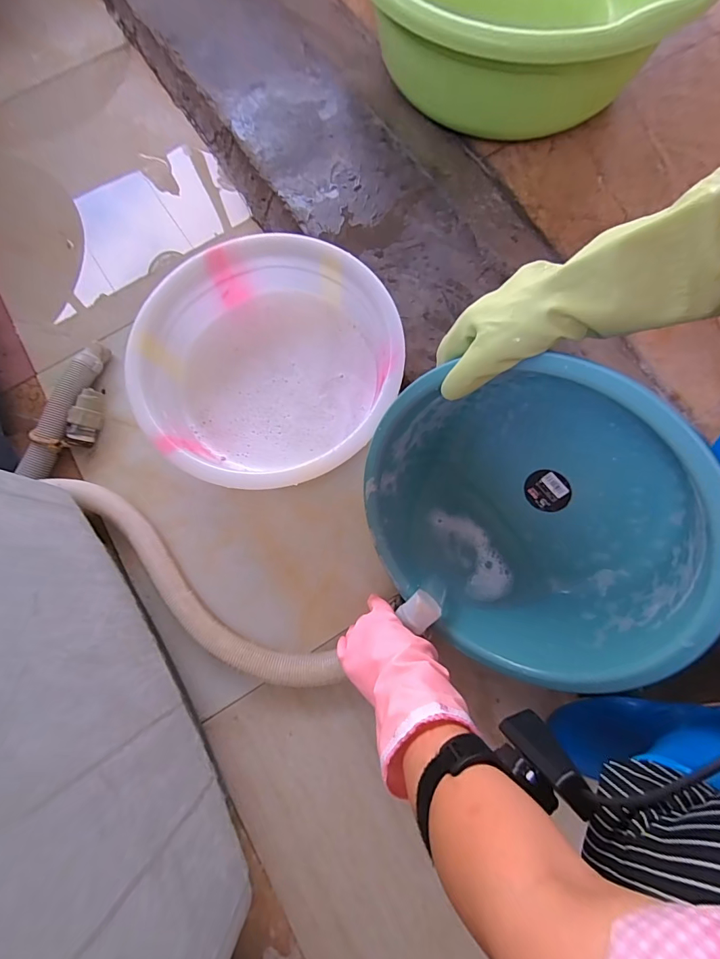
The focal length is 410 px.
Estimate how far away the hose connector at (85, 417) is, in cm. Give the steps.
Endpoints: (92, 387), (80, 446)
Real span ≈ 9.2 cm
Span in pixels = √((92 - 80)² + (446 - 387)²) = 60 px
Depth = focal length × real span / span in pixels = 410 × 9.2 / 60 = 62.9 cm
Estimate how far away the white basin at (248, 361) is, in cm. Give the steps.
Endpoints: (124, 361), (405, 361)
Real span ≈ 38.2 cm
Span in pixels = 405 - 124 = 281 px
Depth = focal length × real span / span in pixels = 410 × 38.2 / 281 = 55.7 cm
